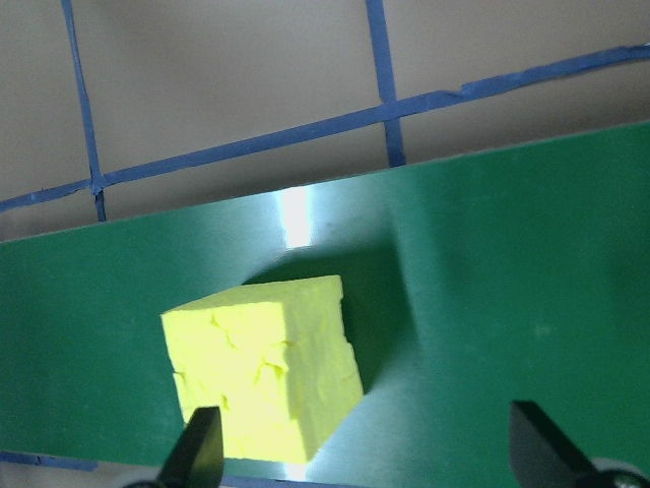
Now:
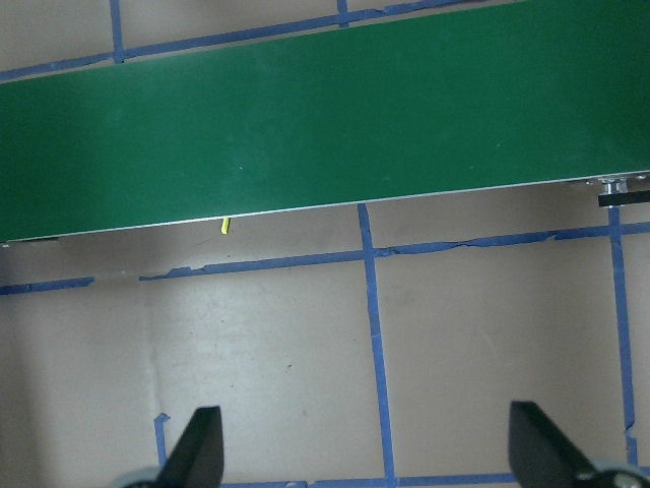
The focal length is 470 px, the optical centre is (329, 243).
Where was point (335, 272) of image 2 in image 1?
out of view
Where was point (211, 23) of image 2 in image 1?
[200, 133]
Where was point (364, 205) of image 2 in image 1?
hidden
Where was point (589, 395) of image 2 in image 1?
out of view
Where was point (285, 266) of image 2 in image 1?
out of view
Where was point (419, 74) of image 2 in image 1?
[521, 261]
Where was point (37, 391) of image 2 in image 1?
out of view
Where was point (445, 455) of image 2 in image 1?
out of view
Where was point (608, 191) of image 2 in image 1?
out of view
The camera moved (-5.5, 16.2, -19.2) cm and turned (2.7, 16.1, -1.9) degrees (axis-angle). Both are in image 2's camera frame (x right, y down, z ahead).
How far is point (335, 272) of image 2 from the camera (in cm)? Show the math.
Match in image 1: out of view, so can't triangulate
Estimated depth ~ 48.7 cm
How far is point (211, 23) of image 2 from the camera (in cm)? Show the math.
Match in image 1: (200, 133)
Lens distortion: small
With the camera's turn undone = (200, 133) rotated by (-2.7, -16.1, 1.9) degrees = (48, 137)
Parallax in x = 48 - 211 = -163 px
Pixels from centre = 48 - 329 = -281 px
Depth = (focal length * move right - pixels from centre * move ahead) / parallax = (470 * (-5.5) - (-281) * (-19.2)) / (-163) = (-2585 - 5395.2) / (-163) = -7980.2 / (-163) = 49.0 cm
